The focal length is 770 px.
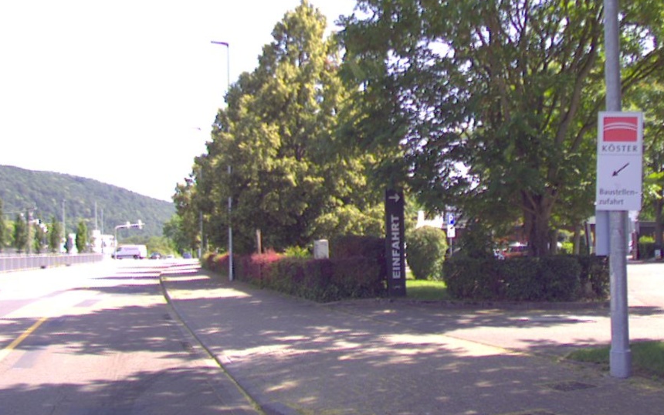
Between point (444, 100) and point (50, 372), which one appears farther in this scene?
point (444, 100)

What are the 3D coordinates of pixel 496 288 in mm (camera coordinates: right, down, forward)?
(3813, 1819, 17543)

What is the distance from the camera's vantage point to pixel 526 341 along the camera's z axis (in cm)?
1092

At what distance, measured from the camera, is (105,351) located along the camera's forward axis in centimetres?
1290

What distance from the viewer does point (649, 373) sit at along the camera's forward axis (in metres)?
7.66

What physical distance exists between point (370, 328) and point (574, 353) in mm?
5448

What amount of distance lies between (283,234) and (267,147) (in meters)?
3.99

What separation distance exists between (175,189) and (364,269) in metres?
56.8

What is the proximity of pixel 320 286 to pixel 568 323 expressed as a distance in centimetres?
725

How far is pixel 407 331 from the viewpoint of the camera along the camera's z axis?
13.2 m

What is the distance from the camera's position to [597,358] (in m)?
8.66

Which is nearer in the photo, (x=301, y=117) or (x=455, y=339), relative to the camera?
(x=455, y=339)

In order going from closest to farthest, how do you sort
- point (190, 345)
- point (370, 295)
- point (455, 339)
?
1. point (455, 339)
2. point (190, 345)
3. point (370, 295)

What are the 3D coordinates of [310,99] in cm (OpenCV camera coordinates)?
(-82, -433, 3216)

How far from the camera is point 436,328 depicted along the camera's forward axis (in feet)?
43.9

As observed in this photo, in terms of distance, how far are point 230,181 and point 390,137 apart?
15357 millimetres

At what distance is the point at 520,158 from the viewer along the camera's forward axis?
17512 mm

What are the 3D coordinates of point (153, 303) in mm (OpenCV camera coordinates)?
(-5671, 2991, 24885)

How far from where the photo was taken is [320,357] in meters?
10.5

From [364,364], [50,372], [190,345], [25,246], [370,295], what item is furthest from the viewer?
[25,246]

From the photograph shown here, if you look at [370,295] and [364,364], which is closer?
[364,364]

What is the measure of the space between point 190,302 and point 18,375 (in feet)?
44.4

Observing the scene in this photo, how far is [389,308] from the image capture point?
17687mm
